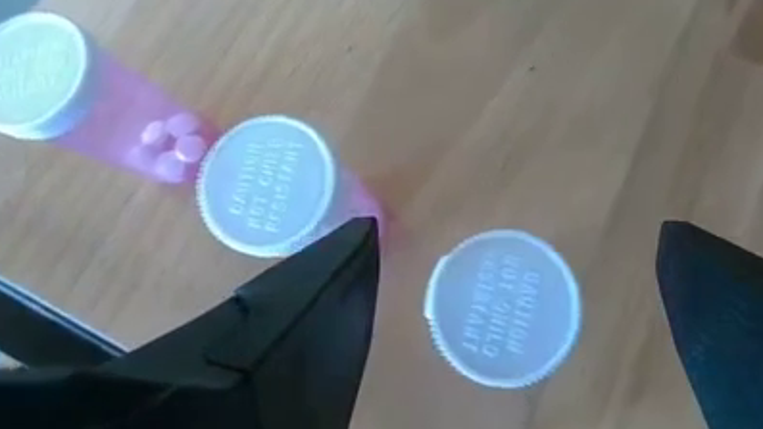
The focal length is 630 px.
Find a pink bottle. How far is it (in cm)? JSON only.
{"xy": [50, 89], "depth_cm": 12.7}
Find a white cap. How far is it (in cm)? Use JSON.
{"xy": [502, 302], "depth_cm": 10.7}
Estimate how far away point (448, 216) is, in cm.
17.4
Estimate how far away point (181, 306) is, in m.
0.17
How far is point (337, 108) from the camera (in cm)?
18.6
